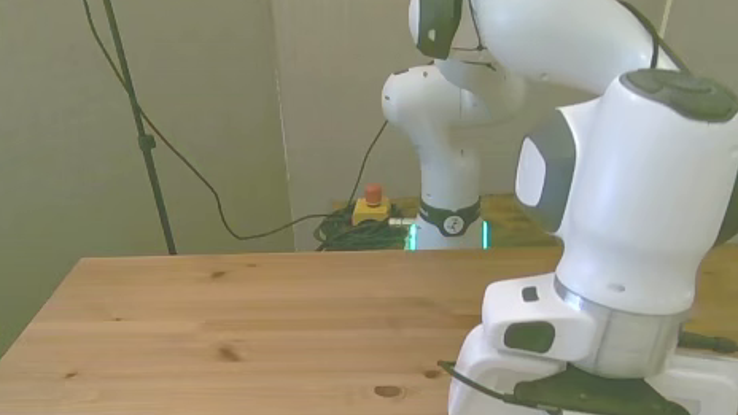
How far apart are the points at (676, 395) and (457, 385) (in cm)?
15.1
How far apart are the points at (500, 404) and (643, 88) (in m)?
0.23
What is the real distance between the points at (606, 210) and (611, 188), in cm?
1.3
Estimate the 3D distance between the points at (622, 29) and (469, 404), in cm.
35.8
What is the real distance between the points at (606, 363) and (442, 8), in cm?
49.0
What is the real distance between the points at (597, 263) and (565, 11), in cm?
28.8
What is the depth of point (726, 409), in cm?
42.8
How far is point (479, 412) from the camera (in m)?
0.46
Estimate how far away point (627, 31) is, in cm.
54.3
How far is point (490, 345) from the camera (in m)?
0.42
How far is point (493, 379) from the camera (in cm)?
44.4
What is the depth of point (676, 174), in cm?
34.1
